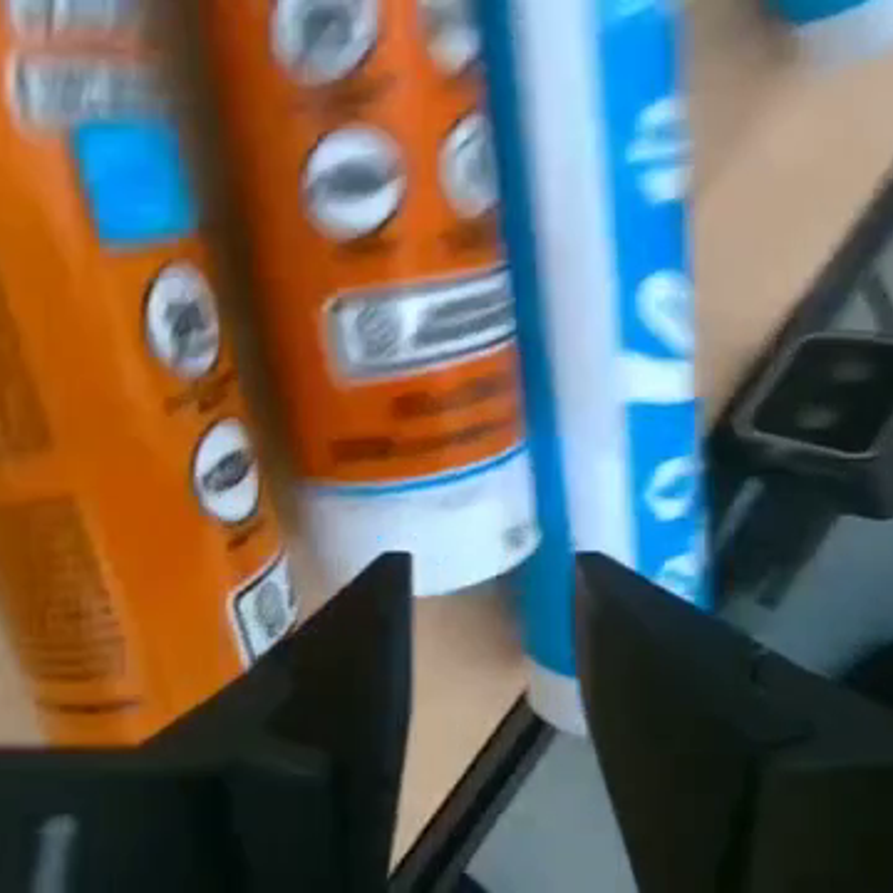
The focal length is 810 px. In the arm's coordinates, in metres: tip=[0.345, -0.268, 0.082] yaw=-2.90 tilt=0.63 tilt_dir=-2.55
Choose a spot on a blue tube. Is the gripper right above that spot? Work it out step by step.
Blue tube: pixel (579, 53)
Where the gripper would land: (323, 524)
Error right in the image ≈ 0.039 m
Error up in the image ≈ 0.084 m
Image right, in the arm's axes = (cos(yaw), sin(yaw)) = (cos(-2.90), sin(-2.90)) = (-0.971, -0.239)
Image up, in the arm's axes = (-sin(yaw), cos(yaw)) = (0.239, -0.971)
Move = error right * image right + error up * image up = 0.039 * (-0.971, -0.239) + 0.084 * (0.239, -0.971) = (-0.018, -0.091) m
Goal = tip + move = (0.345, -0.268) + (-0.018, -0.091) = (0.327, -0.359) m
Length of the move = sqrt((-0.018)^2 + (-0.091)^2) = 0.093 m
Lined up (within 0.02 m)? 0.093 >= 0.02, so no
